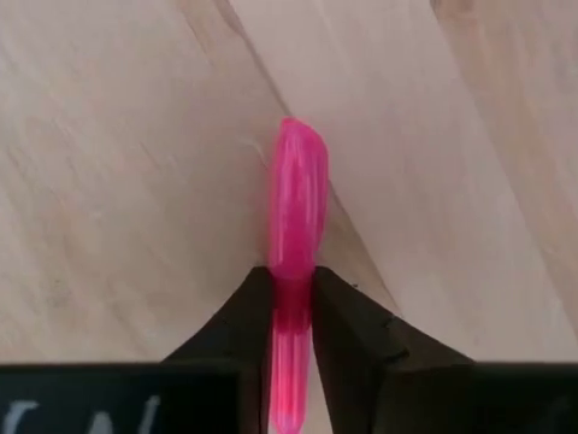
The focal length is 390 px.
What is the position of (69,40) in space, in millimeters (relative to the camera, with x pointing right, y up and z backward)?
(-47, 38, -80)

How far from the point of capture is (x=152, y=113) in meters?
0.086

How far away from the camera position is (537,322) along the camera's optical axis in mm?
120

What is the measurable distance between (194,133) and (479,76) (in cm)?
7.2

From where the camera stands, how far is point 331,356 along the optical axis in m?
0.084

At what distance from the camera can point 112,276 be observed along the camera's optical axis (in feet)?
0.299

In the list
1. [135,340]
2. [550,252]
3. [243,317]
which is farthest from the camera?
[550,252]

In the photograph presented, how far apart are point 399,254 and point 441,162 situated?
1.03 inches

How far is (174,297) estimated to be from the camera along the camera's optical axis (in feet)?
0.313

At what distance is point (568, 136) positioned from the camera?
0.110m

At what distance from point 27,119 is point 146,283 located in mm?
46

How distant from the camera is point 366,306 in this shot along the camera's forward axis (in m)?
0.082

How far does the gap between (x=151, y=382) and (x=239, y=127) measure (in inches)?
2.65

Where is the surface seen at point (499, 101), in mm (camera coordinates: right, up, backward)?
(53, 29, -104)

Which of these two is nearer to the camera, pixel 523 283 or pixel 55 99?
pixel 55 99

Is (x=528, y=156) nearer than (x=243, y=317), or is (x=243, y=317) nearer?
(x=243, y=317)

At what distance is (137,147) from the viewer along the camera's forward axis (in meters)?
0.087
